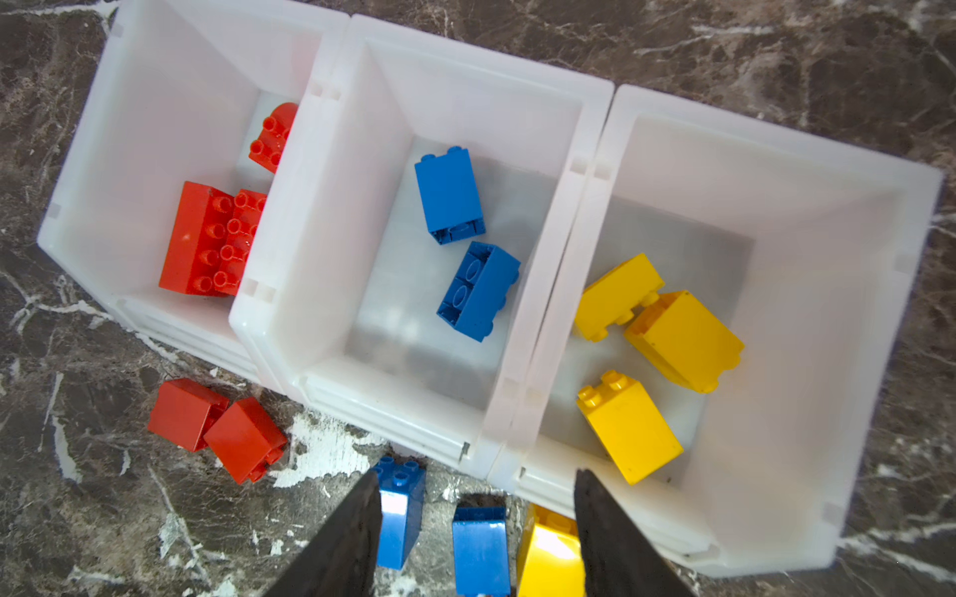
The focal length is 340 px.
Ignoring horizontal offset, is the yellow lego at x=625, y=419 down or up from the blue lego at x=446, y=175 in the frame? down
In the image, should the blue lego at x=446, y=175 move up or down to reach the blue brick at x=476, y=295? down
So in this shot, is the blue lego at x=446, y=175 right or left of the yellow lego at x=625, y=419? left
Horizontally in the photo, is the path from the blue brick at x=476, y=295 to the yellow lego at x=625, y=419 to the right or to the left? right
